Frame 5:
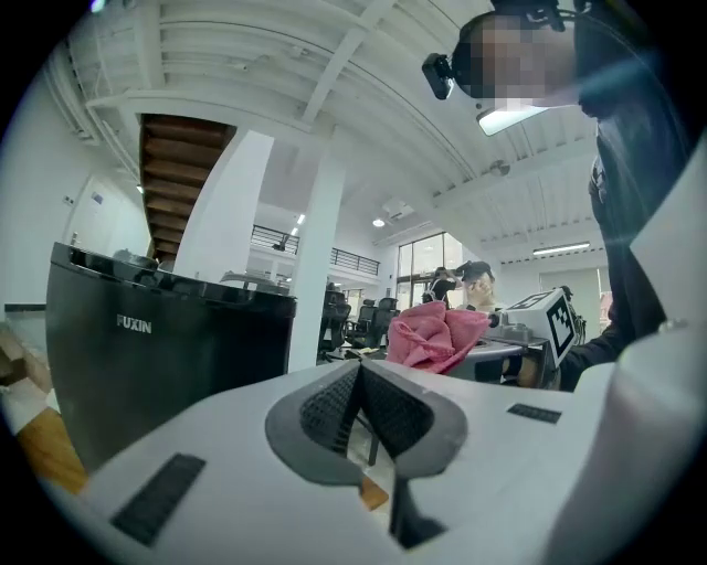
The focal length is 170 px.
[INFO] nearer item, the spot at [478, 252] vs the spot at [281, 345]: spot at [281, 345]
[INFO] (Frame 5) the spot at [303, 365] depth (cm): 104.0
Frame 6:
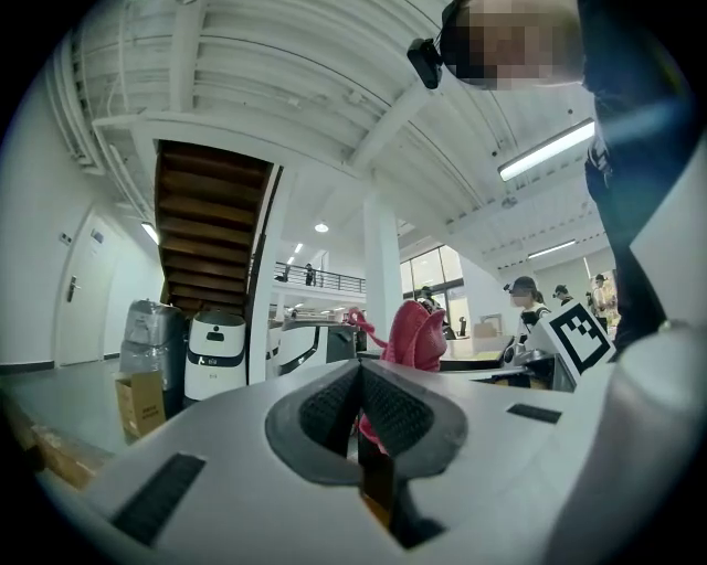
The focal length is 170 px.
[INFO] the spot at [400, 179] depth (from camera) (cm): 181.1
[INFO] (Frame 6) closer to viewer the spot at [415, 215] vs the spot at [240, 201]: spot at [240, 201]
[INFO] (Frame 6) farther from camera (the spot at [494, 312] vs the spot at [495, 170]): spot at [494, 312]
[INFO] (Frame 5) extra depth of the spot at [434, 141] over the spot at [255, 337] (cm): 114.9
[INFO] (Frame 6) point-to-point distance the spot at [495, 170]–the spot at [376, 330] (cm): 228.9
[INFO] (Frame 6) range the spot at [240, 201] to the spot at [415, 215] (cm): 214.3
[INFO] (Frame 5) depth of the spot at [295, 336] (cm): 103.1
